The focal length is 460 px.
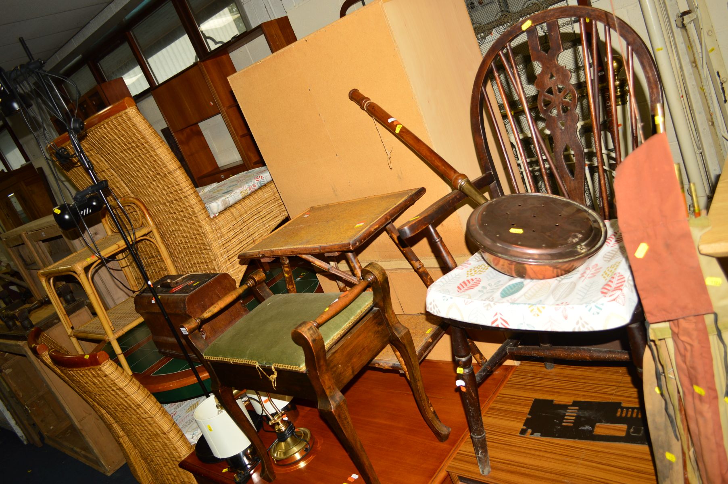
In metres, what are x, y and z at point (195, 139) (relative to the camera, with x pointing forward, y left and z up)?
(4.61, 1.69, 1.02)

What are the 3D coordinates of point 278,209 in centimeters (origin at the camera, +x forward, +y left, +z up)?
(248, 46, 17)

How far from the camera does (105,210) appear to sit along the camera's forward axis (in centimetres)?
264

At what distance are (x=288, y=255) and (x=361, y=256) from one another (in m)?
0.57

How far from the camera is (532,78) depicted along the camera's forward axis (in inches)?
87.1

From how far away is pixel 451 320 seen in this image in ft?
3.70

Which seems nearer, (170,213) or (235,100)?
(170,213)

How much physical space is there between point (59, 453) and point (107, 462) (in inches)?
32.9

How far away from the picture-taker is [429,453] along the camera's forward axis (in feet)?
4.94

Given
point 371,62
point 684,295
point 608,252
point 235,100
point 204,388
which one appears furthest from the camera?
point 235,100

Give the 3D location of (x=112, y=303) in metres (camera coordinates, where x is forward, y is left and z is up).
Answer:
(3.30, 1.80, -0.44)

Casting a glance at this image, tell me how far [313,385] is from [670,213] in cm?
89

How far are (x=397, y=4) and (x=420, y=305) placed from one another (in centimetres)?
115

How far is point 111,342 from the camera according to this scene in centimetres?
217

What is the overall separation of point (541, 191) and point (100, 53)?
17.2 ft

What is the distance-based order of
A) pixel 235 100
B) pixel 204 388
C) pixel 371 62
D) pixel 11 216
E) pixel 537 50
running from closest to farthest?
pixel 537 50 < pixel 371 62 < pixel 204 388 < pixel 235 100 < pixel 11 216

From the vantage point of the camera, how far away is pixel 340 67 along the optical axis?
1.62m

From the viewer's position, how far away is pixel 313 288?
104 inches

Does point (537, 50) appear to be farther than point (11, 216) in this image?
No

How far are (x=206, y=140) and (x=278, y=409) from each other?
3.50 meters

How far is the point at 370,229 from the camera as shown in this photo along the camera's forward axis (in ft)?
4.49

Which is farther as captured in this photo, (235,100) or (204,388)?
(235,100)

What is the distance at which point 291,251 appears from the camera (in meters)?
1.48
